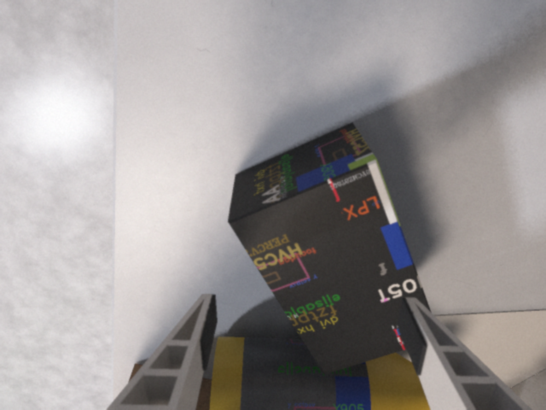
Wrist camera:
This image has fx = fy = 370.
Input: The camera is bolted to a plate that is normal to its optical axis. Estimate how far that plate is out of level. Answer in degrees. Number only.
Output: 30
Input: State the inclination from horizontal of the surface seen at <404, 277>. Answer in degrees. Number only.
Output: 0
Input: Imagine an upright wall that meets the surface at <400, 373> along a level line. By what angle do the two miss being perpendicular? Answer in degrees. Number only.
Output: 79
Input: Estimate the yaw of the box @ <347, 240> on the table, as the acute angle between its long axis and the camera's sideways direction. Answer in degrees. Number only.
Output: 65
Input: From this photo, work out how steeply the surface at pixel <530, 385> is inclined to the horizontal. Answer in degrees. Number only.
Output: 90
